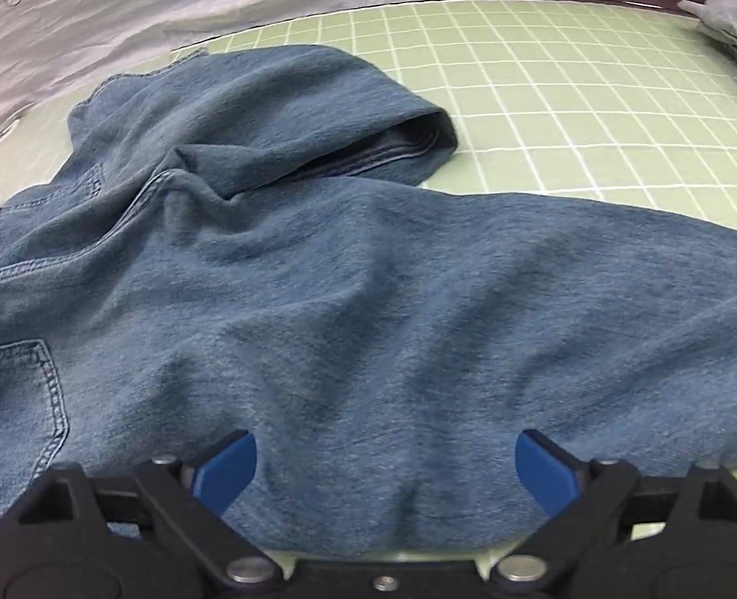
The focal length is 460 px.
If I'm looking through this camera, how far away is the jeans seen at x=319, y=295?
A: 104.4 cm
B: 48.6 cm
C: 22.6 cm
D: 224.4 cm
C
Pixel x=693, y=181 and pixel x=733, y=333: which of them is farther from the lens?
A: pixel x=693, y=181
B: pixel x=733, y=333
A
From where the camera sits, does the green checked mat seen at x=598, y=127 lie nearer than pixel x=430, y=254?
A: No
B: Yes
A
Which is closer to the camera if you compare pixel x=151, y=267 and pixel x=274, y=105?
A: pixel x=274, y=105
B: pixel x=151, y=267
B
